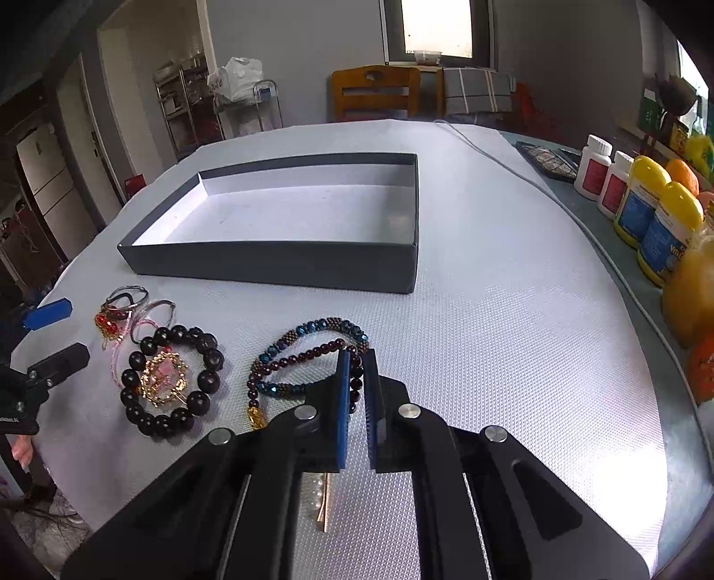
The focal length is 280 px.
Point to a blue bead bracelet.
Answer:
(313,328)

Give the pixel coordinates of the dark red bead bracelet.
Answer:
(304, 355)

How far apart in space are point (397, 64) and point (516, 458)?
4.758ft

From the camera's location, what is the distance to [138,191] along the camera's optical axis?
1.617 m

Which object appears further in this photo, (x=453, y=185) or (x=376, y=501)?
(x=453, y=185)

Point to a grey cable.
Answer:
(536, 183)

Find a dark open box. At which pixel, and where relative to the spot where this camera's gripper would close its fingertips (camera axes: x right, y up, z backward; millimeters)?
(277, 263), offset (-53, 56, -52)

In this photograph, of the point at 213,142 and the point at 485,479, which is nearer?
the point at 485,479

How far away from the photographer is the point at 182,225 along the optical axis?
0.287 metres

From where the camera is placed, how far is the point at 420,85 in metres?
0.899

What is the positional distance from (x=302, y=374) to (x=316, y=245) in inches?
2.99

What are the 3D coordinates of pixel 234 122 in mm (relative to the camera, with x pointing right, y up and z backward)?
(-671, 957, -1212)

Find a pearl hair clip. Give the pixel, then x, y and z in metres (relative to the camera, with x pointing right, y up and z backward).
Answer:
[321, 495], at (-0.015, -0.093, -0.100)

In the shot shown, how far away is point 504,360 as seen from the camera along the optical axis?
0.140 m

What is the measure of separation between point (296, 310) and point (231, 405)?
75 mm

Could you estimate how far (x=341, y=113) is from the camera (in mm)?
1101

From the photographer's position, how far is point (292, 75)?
3.268ft

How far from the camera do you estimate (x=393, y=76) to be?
913 millimetres

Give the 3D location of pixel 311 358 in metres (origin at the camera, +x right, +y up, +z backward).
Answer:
(-0.024, -0.037, -0.152)

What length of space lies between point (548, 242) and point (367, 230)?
0.568ft

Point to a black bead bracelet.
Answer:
[210, 382]

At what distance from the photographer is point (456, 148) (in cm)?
38.4

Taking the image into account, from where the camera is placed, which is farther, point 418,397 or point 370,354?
point 418,397
